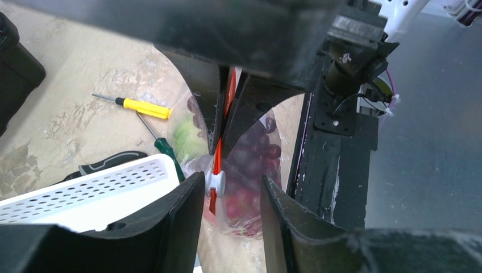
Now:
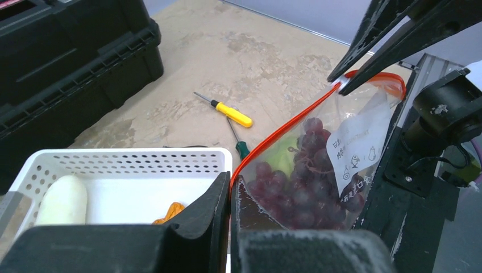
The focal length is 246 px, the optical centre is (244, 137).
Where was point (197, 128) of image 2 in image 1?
[112, 131]
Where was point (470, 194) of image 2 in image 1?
[386, 120]
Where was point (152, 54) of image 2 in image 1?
[15, 54]
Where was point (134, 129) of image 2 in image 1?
[35, 155]
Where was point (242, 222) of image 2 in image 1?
on the gripper
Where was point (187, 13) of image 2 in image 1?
out of view
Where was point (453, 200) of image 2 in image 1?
[374, 130]
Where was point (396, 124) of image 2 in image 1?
[316, 68]
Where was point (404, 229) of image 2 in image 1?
[340, 172]
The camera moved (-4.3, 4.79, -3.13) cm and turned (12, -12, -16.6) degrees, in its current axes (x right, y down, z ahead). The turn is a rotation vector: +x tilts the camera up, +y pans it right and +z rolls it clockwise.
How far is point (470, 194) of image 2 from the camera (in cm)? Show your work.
Match in image 1: (386, 120)
Lens distortion: small
With the camera's turn undone = (386, 120) rotated by (-12, 12, 16.6) degrees = (461, 231)
Disparity in y = 231 − 194 = 37 px
Pixels from centre = 231 − 137 = 94 px
Depth = (focal length × move down − pixels from centre × move ahead) ÷ disparity = (246 × 4.79 − 94 × (-3.13)) ÷ 37 = (1178.34 − (-294.22)) ÷ 37 = 1472.56 ÷ 37 = 39.8 cm
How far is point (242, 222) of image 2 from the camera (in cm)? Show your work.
Match in image 1: it moves with the camera, so can't triangulate
Estimated depth ≈ 7.6 cm
